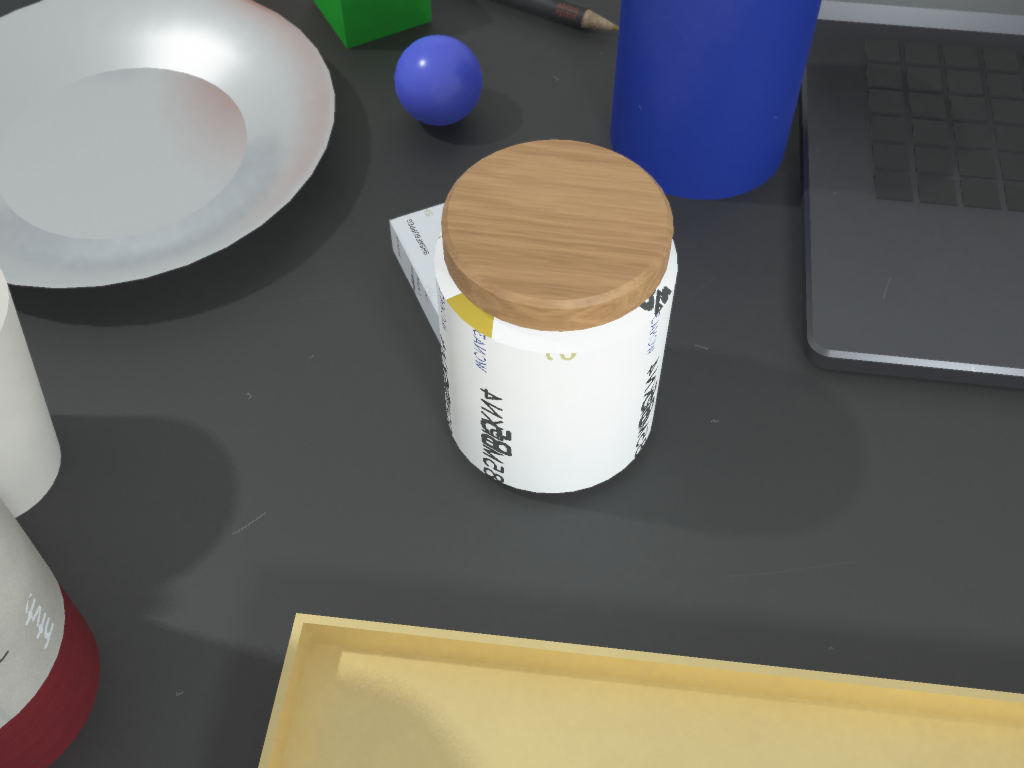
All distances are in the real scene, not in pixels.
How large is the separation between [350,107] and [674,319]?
199mm

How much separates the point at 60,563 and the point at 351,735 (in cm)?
13.0

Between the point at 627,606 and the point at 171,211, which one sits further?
the point at 171,211

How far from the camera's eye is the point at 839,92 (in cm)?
56.7

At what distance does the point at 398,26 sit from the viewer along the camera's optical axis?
61.0cm

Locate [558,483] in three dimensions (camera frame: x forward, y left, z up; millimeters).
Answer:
(438, -17, -37)

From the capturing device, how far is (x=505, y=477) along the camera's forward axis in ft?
1.451

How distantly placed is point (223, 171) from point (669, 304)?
25.1cm

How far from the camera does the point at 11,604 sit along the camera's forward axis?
0.337 metres

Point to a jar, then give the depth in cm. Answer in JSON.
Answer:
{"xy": [553, 312], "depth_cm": 36.3}

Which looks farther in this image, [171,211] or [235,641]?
[171,211]

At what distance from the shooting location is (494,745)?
15.38 inches

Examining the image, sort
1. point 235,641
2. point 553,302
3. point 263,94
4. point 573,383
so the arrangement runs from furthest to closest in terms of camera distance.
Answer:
point 263,94 → point 235,641 → point 573,383 → point 553,302

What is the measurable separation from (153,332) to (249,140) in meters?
0.115

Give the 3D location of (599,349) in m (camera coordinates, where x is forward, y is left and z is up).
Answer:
(0.376, -0.028, 0.011)

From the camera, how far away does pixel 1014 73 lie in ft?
1.885

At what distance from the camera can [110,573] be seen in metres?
0.431

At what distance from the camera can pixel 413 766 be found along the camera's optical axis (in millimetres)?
387
